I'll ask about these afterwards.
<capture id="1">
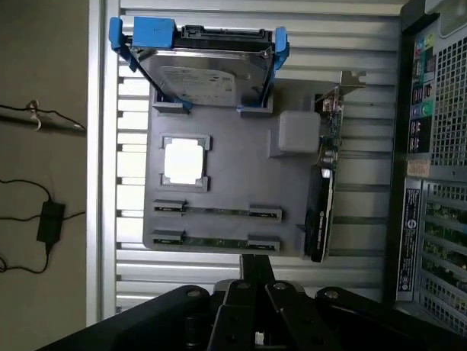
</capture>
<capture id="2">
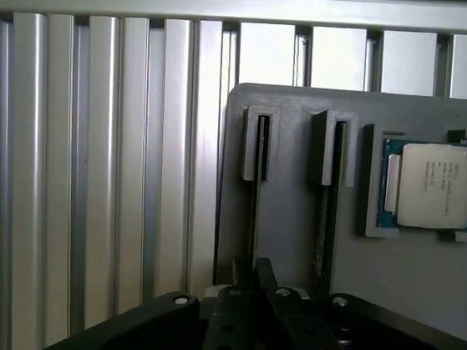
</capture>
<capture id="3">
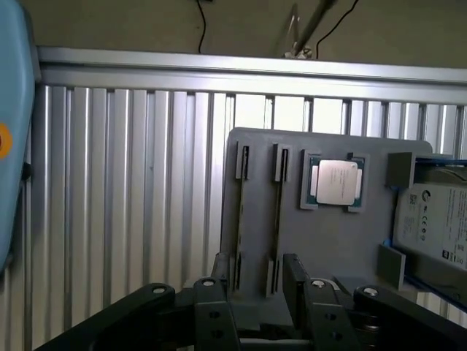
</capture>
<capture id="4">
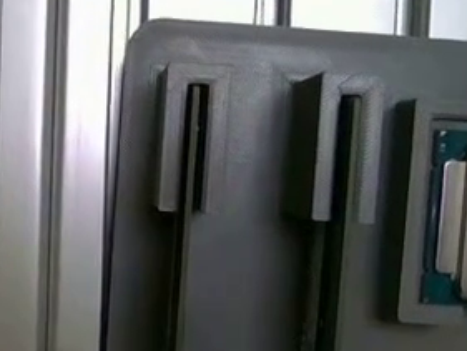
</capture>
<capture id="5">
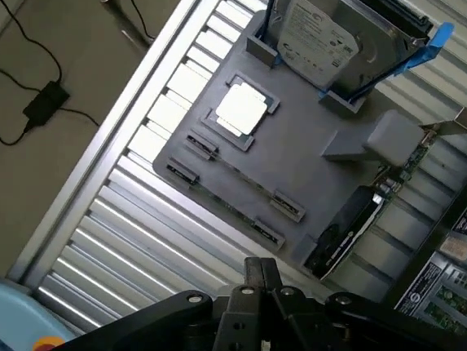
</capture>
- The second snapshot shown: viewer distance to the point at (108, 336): 83 mm
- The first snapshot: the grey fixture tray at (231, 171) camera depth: 350 mm
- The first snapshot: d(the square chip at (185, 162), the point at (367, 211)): 223 mm
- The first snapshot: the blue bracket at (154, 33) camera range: 195 mm
